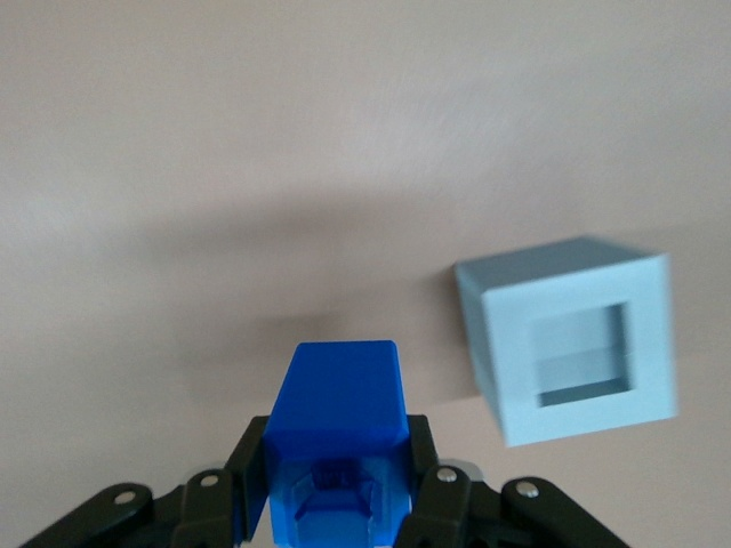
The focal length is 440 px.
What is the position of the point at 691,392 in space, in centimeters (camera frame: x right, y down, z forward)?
(23.3, 8.5, 31.6)

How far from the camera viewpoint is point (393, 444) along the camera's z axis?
0.414ft

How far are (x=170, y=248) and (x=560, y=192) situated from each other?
26.1cm

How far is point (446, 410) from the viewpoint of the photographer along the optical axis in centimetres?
31.9

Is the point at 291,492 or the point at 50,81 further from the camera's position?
the point at 50,81

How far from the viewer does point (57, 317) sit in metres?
0.305

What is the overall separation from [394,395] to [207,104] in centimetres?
22.4

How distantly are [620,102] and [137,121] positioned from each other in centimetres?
30.5

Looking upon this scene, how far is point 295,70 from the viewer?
271 millimetres

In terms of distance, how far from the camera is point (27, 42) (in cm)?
26.7

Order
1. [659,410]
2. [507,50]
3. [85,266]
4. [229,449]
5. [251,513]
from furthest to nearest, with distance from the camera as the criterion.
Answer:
[229,449] > [85,266] > [507,50] > [659,410] > [251,513]

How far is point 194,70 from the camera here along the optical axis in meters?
0.271

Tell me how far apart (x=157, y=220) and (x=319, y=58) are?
14.8 cm

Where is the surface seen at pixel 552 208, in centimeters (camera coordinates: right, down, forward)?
(11.9, -4.4, 28.8)

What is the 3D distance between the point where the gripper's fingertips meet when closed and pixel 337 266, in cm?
15.4

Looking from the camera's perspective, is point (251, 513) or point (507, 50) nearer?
point (251, 513)

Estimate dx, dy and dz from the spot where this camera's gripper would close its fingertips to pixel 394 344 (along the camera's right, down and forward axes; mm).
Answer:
(20, -23, 39)

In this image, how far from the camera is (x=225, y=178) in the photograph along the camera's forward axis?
0.285 meters

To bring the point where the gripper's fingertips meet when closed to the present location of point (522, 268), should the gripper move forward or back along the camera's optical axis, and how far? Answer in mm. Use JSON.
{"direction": "forward", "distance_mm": 93}

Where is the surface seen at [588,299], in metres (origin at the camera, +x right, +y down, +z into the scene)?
(0.109, 0.013, 0.220)

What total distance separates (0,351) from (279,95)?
10.52 inches

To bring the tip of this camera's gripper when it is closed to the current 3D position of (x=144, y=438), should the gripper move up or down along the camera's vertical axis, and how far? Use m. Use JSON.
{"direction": "down", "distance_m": 0.069}

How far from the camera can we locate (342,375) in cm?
16.5

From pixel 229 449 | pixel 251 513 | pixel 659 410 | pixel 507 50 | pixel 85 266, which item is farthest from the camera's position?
pixel 229 449

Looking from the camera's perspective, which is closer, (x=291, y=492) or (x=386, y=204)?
(x=291, y=492)

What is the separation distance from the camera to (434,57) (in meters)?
0.269

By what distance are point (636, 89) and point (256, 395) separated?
12.77 inches
